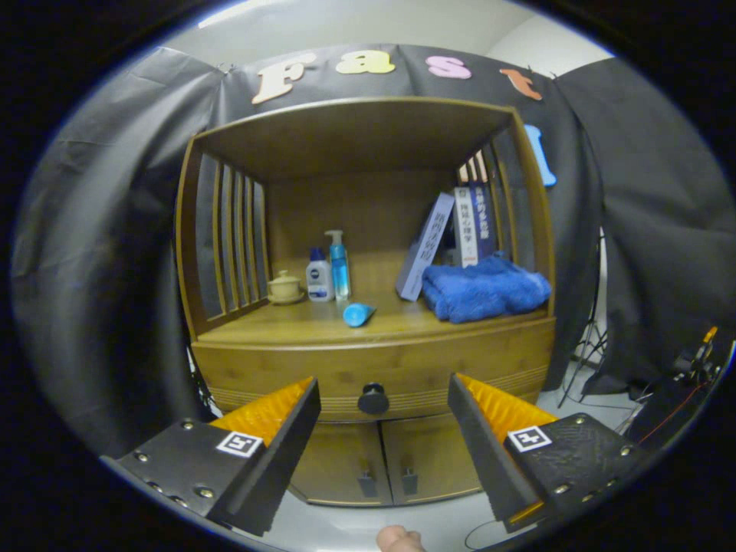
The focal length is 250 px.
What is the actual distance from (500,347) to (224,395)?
1.527ft

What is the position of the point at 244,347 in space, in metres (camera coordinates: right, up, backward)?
(-0.187, -0.119, -0.329)

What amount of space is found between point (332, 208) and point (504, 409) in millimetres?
700

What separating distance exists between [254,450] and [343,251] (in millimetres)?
610

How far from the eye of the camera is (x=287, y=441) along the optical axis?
0.08 meters

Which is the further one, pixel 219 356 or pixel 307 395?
pixel 219 356

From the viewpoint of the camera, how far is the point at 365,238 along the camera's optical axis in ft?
2.33

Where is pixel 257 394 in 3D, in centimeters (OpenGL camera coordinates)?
(-18.1, -21.4, -33.4)

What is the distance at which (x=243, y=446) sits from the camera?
0.200 feet

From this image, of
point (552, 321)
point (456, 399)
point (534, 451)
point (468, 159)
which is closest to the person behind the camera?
point (534, 451)

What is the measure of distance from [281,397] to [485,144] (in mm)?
622

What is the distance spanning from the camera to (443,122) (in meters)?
0.39

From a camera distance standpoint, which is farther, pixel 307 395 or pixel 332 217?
pixel 332 217

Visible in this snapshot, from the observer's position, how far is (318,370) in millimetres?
325

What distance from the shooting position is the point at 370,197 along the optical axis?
0.69 m

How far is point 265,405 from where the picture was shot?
10.3 centimetres

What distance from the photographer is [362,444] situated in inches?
13.67

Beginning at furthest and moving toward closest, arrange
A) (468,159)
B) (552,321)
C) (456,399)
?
(468,159) → (552,321) → (456,399)

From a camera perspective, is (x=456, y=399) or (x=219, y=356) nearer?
(x=456, y=399)

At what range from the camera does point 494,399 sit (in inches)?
3.94

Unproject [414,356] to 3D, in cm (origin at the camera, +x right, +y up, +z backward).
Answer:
(6.2, -12.5, -32.3)

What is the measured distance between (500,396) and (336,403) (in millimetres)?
296
